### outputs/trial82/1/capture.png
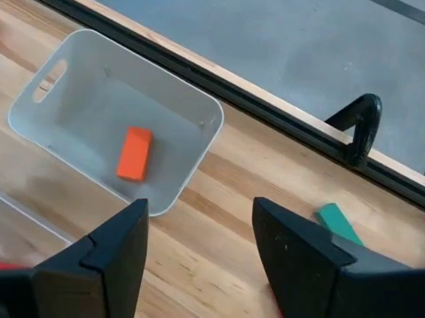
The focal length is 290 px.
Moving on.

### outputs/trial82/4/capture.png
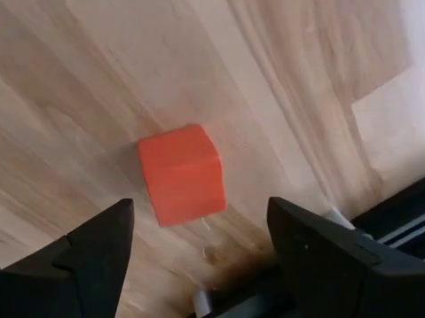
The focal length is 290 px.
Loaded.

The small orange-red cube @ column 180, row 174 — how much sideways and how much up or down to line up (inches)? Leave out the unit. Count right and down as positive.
[-0.4, -0.4]

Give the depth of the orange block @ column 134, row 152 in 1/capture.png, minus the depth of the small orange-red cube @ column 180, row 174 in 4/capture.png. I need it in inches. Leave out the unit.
8.7

